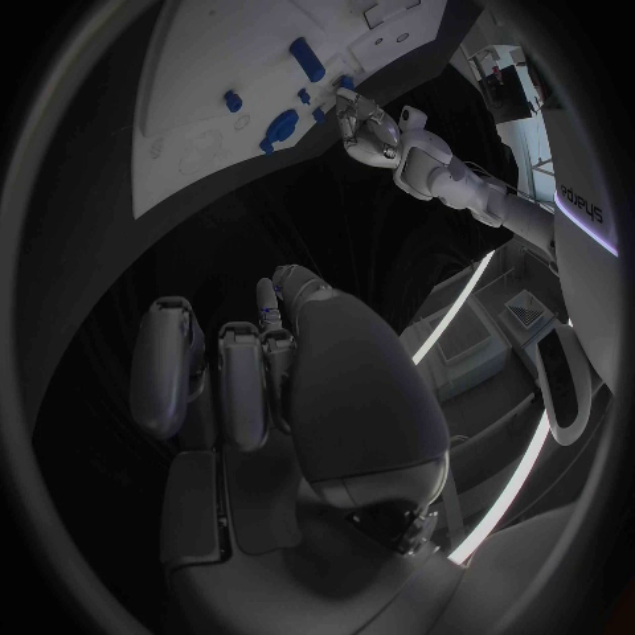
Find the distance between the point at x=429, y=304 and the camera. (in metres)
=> 2.405 metres.
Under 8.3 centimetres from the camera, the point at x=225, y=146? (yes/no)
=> No.
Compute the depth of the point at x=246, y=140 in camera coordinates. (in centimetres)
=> 21.7 centimetres.
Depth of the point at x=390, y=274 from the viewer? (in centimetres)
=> 109.2 centimetres.
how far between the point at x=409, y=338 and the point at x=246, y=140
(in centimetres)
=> 252.3 centimetres.
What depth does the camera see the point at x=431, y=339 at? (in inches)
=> 59.4 inches.
